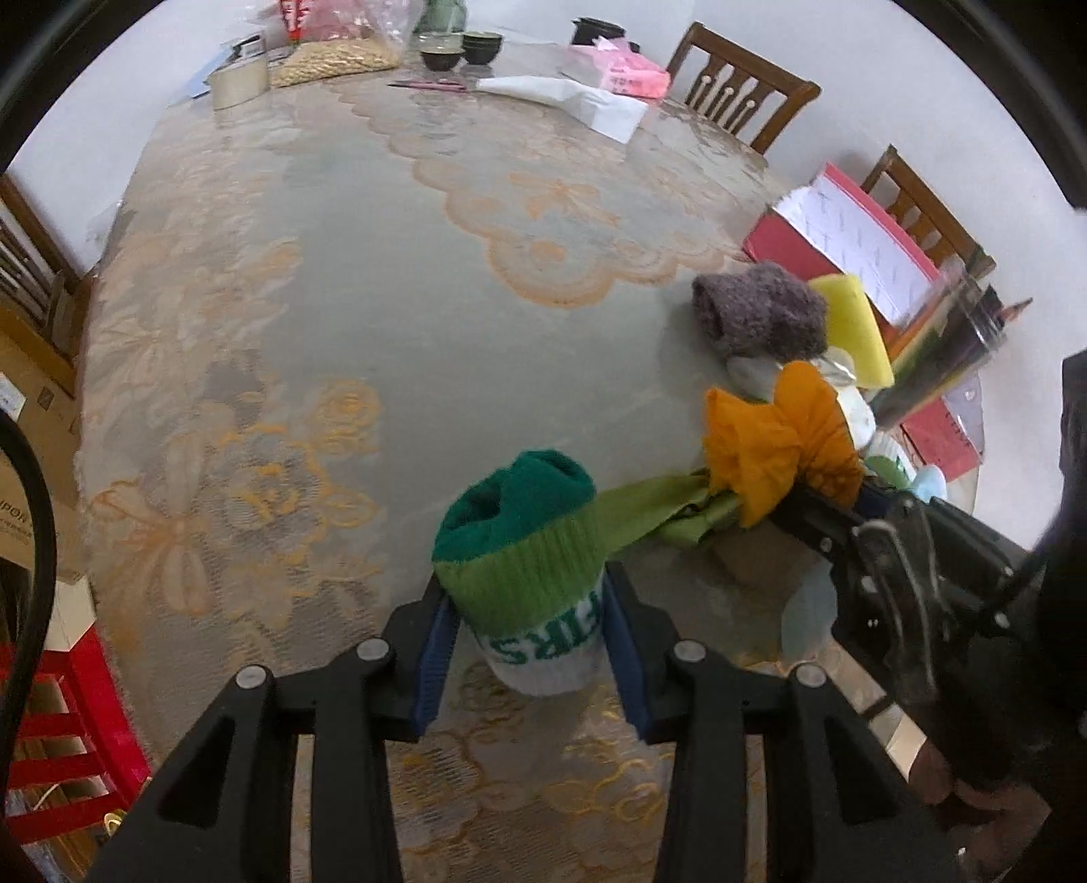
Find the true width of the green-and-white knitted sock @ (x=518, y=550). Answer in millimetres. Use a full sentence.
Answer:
The estimated width of the green-and-white knitted sock @ (x=518, y=550) is 40 millimetres.
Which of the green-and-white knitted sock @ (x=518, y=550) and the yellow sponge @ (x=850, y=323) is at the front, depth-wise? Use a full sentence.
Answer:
Between the green-and-white knitted sock @ (x=518, y=550) and the yellow sponge @ (x=850, y=323), the lens is nearest to the green-and-white knitted sock.
